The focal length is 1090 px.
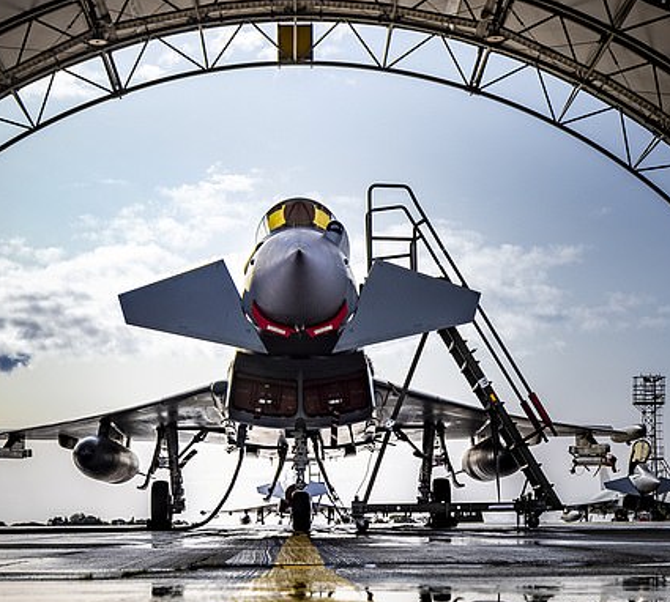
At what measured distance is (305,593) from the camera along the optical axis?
3.47m

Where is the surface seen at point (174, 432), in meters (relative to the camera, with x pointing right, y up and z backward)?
(-2.99, -2.45, -20.12)

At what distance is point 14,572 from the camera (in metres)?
5.17

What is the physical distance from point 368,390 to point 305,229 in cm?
235

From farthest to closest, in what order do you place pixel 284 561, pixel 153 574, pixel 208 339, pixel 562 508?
1. pixel 562 508
2. pixel 208 339
3. pixel 284 561
4. pixel 153 574

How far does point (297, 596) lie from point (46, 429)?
80.6ft

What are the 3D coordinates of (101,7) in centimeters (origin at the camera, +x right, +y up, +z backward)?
(-475, 598, -2228)

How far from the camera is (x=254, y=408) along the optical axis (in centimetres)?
1477

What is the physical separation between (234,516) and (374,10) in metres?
38.9

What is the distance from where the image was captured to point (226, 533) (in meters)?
18.6

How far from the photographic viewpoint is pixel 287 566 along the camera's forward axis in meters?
5.49

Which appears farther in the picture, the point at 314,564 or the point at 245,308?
the point at 245,308

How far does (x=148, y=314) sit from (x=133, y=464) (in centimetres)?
1008

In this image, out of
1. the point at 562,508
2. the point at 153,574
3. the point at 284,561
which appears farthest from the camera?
the point at 562,508

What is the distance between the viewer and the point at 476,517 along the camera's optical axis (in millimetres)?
19862

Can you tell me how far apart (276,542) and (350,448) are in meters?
7.25

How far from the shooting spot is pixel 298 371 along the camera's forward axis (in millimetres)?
14641

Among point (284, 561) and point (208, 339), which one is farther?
point (208, 339)

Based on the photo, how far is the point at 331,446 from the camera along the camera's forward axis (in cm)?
1652

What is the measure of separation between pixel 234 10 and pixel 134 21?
217cm

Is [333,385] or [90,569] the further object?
[333,385]

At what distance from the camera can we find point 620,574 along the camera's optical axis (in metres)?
4.69

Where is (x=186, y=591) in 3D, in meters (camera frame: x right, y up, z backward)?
(-0.49, -0.97, -3.58)
